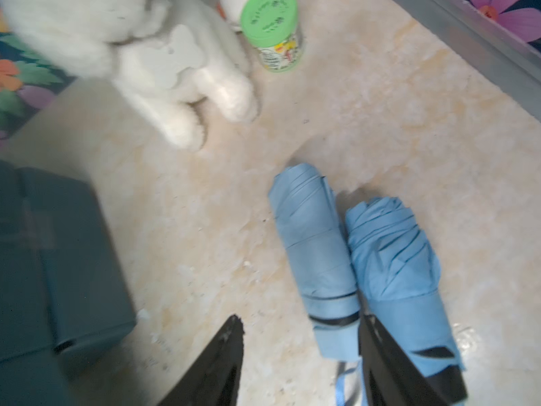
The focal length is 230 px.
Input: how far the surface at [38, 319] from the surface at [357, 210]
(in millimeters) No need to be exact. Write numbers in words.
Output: two hundred eighty millimetres
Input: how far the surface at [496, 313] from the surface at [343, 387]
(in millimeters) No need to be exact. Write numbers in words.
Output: one hundred forty-five millimetres
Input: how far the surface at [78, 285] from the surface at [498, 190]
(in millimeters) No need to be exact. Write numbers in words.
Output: four hundred twenty-one millimetres
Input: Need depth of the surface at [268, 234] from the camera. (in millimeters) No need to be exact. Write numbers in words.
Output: two hundred fifty-five millimetres
